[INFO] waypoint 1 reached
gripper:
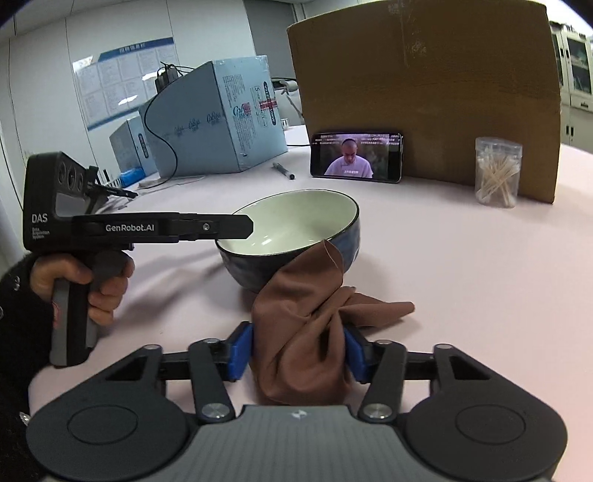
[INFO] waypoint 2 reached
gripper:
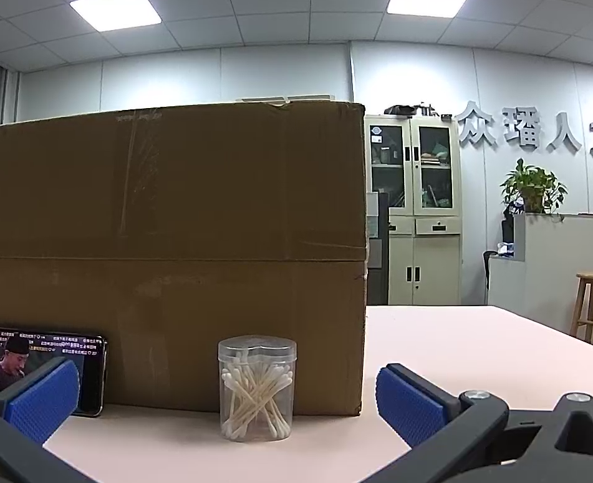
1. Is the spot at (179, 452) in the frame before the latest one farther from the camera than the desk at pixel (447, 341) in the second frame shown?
No.
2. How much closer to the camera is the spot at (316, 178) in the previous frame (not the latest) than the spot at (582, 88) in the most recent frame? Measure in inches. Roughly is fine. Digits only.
138
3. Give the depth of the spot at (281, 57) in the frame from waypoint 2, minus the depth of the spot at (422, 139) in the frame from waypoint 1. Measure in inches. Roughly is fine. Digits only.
150
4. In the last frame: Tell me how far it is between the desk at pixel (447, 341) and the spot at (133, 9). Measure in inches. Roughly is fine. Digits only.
137
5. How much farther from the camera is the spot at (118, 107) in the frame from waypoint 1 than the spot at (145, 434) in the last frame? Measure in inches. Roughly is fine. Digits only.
63
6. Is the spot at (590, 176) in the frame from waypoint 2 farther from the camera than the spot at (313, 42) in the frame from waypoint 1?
Yes.
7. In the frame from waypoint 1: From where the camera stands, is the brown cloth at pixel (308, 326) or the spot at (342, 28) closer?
brown cloth at pixel (308, 326)
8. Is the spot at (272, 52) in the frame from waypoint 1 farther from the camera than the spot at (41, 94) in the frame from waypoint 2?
No.
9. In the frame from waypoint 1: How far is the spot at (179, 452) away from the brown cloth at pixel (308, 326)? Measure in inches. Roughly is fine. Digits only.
4
